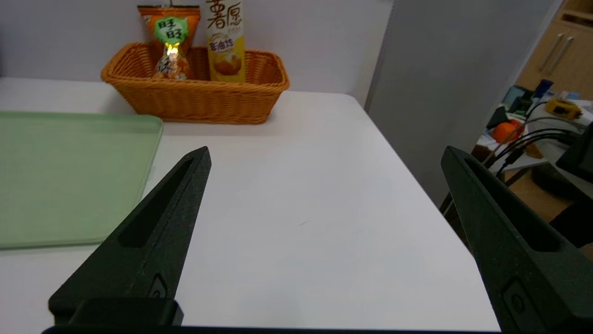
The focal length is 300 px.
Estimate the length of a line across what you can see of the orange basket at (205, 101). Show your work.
Actual size ≈ 26.9 cm
Opposite edges: (101, 78), (283, 90)
Size in pixels = sqrt((283 - 101)^2 + (90 - 78)^2) = 182 px
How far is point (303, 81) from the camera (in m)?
0.699
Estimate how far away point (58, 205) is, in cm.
34.3
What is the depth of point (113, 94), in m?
0.570
